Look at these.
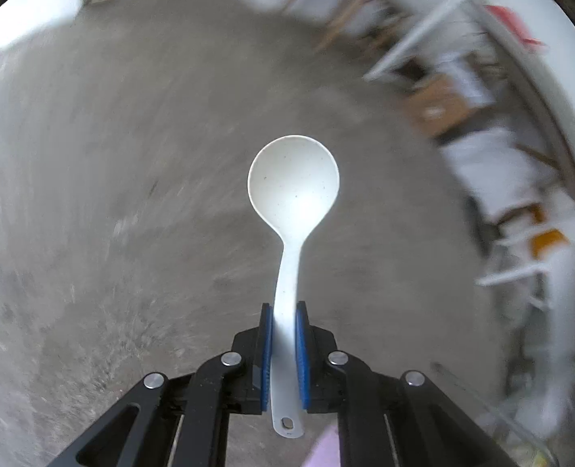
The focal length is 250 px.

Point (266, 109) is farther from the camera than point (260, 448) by 23.8cm.
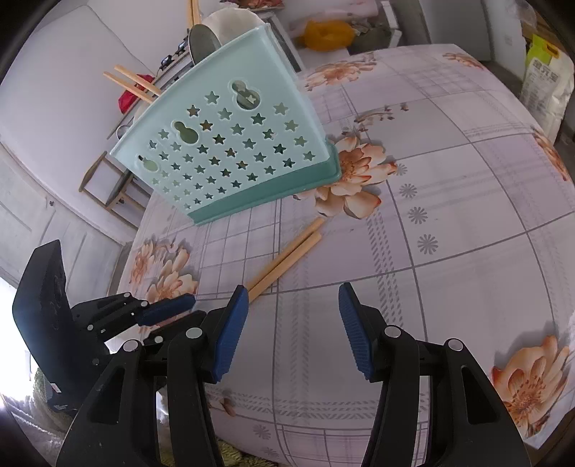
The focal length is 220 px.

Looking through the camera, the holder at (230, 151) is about 16.9cm away.
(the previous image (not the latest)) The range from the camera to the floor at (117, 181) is 33.4cm.
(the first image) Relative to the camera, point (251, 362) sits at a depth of 7.3cm.
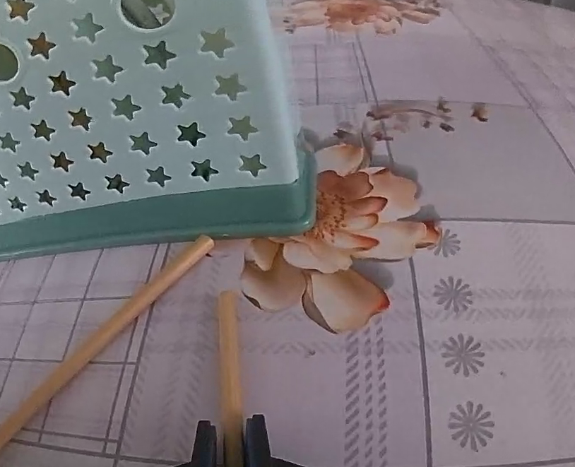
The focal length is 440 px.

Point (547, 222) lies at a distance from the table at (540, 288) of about 3.9cm.
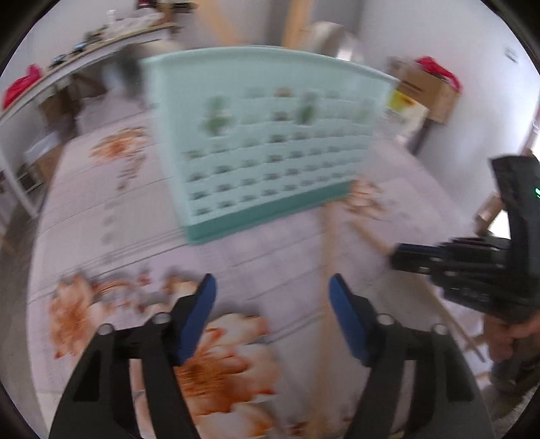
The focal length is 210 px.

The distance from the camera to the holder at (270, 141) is 13.7cm.
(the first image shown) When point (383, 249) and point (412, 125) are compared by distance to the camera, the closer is point (383, 249).
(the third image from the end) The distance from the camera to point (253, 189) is 20.8cm.
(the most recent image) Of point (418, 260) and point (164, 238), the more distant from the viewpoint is point (164, 238).
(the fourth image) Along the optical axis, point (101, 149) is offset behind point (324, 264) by 7.8cm.
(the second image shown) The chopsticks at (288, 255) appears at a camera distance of 17.5cm.
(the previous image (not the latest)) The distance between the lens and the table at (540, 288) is 14.4cm.
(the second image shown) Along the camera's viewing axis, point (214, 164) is 18.0cm out.
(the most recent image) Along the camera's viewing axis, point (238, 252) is 18.2cm out.
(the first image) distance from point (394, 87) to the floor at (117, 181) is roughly 127.6cm
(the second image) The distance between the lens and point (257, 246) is 19.7cm.
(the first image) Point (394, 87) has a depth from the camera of 103.5cm.
